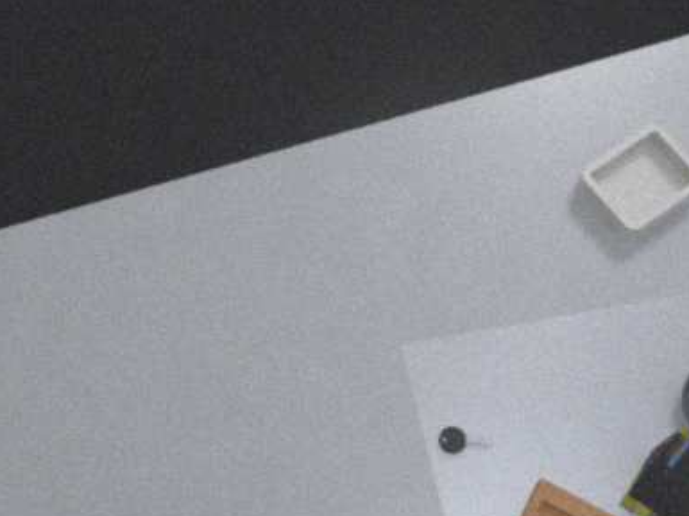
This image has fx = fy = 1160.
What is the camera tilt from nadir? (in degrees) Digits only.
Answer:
26
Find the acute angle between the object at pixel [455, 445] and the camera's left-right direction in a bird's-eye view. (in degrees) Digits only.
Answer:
7
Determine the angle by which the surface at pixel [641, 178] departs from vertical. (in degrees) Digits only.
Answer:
90
